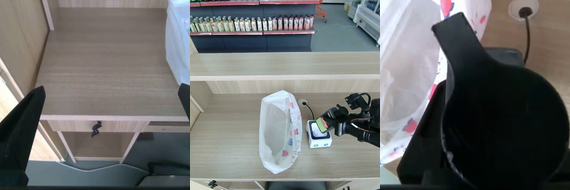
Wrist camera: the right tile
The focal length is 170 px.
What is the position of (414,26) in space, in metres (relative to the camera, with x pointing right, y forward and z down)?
(-0.127, 0.347, -0.145)

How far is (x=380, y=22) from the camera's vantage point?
28.8 centimetres

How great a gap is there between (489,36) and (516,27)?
52 mm

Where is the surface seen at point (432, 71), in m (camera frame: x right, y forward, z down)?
(-0.088, 0.347, -0.049)

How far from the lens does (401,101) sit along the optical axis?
345 millimetres

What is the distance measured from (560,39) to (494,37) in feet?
0.384

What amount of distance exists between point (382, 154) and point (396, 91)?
0.464ft

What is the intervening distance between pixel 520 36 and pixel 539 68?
0.251ft

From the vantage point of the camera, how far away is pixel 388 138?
0.303m

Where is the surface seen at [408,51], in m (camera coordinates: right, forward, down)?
(-0.143, 0.357, -0.094)

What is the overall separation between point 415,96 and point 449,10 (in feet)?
0.587

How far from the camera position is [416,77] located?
35.4 centimetres

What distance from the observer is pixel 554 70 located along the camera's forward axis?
0.291 metres

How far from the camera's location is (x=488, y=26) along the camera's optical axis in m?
0.355

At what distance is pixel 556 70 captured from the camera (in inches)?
11.42

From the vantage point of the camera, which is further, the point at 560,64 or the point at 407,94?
the point at 407,94

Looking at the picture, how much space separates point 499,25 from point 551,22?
3.71 inches

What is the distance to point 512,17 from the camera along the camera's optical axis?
13.66 inches

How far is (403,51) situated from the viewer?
1.154 ft
